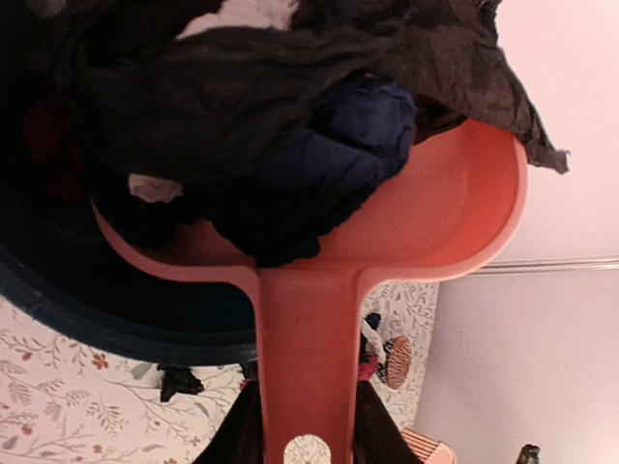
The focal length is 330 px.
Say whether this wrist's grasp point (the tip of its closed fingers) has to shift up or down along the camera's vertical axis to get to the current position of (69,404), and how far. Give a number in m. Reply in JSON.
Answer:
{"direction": "down", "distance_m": 0.128}

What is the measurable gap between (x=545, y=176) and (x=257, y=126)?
2.148ft

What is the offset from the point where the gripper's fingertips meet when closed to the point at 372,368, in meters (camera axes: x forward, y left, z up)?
(0.477, -0.123, -0.212)

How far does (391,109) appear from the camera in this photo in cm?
7.7

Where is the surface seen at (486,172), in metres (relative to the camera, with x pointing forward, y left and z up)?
(0.101, -0.062, 0.019)

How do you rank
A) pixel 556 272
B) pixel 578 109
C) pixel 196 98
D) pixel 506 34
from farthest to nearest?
pixel 556 272
pixel 578 109
pixel 506 34
pixel 196 98

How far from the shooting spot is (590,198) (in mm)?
514

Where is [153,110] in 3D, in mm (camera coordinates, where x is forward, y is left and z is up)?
(65, 34, 26)

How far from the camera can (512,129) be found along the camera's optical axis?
84mm

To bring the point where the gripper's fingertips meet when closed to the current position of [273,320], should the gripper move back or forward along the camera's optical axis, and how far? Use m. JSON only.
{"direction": "back", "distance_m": 0.019}

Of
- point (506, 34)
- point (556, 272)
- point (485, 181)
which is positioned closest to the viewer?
point (485, 181)

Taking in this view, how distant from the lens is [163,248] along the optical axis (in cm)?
8.8

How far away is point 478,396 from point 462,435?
0.122m

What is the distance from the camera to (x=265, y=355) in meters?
0.075

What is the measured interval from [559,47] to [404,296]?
637 millimetres

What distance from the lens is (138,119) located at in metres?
0.065

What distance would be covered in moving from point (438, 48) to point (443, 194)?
54 millimetres

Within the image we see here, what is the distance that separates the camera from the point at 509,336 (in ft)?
2.635

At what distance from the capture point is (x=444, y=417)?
80.2 cm

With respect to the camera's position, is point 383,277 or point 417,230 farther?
point 417,230

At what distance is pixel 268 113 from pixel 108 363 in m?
0.337

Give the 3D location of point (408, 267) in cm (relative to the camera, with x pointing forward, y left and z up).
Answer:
(7.9, -2.5, -1.0)

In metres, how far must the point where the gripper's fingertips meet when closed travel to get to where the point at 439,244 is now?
0.066

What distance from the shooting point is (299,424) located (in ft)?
0.243

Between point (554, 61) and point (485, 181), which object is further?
point (554, 61)

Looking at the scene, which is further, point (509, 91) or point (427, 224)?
point (427, 224)

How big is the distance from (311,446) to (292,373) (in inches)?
21.73
